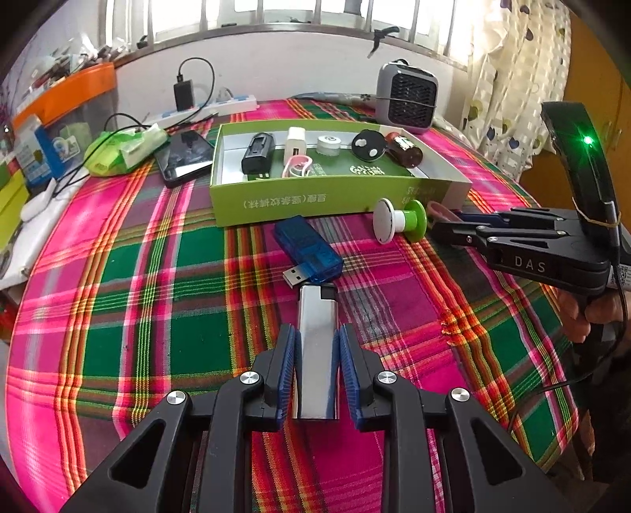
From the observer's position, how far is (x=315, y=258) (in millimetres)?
147

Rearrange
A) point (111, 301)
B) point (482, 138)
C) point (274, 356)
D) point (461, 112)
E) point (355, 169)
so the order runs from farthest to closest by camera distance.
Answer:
point (461, 112)
point (482, 138)
point (355, 169)
point (111, 301)
point (274, 356)

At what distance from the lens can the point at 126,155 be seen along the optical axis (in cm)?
21.6

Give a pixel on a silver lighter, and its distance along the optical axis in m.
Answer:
(317,315), 0.125 m

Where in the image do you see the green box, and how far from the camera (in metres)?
(335, 197), 0.174 metres

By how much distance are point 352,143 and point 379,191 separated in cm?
12.8

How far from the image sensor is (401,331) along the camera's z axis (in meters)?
0.13

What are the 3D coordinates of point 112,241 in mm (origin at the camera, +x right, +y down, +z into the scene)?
(-186, -24, 165)

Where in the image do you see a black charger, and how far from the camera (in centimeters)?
(258, 152), 20.7 centimeters

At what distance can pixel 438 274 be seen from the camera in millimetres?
164

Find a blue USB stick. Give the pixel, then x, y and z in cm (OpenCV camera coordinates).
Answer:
(312, 247), at (-0.2, -1.3, 15.3)

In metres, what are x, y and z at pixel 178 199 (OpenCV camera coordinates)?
(-0.134, -0.067, 0.204)

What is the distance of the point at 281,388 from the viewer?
7.4 centimetres

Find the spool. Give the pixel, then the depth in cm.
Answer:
(398, 225), 16.5 cm

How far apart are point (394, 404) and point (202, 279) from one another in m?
0.14

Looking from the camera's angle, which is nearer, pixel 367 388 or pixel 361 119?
pixel 367 388

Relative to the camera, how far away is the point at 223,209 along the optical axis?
6.08 inches

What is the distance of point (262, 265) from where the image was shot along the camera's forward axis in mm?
159

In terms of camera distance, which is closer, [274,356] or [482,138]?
[274,356]

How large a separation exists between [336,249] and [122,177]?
306mm

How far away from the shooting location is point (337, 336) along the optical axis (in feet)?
0.39

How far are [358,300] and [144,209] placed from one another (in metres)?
0.22
